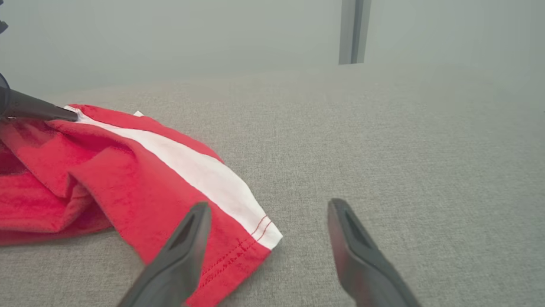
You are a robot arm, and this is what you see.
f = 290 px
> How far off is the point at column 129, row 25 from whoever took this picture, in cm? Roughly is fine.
68cm
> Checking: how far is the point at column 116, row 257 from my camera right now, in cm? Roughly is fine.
18cm
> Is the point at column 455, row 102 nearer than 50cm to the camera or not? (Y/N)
Y
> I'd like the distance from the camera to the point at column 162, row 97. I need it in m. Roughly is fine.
0.37m
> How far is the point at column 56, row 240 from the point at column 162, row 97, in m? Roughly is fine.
0.22m
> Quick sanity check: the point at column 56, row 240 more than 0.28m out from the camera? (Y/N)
N
